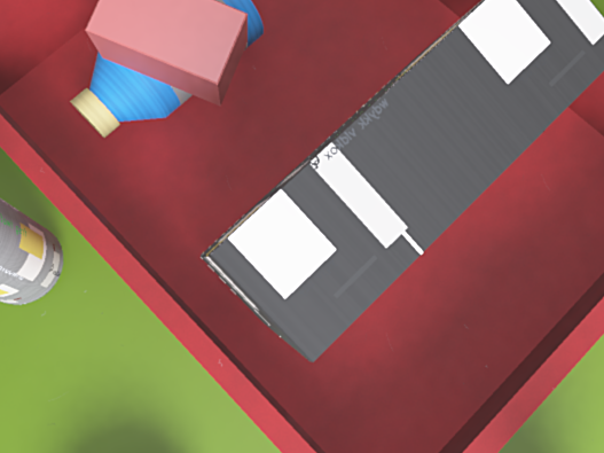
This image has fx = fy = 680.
Estimate the distance from the camera to the box seen at (414, 157). Measure in m. Format: JSON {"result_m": 0.274}
which one closer to camera, the spot at (305, 96) or the spot at (461, 64)? Format: JSON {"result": "spot at (461, 64)"}
How far from the camera would you say the spot at (438, 20) is (m)? Format: JSON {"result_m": 0.479}
Determine the distance from the spot at (305, 96) to the spot at (461, 64). Measure in m. Format: JSON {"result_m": 0.201}
Looking at this photo, what's the depth of the spot at (216, 153) (m)? Format: JSON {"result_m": 0.461}
Depth check: which is nearer the camera, the spot at (430, 382) or the spot at (574, 53)? Format: JSON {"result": "spot at (574, 53)"}
Next, the distance between the box seen at (414, 157) and the spot at (216, 153). Measure in m. Format: JSON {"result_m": 0.215}
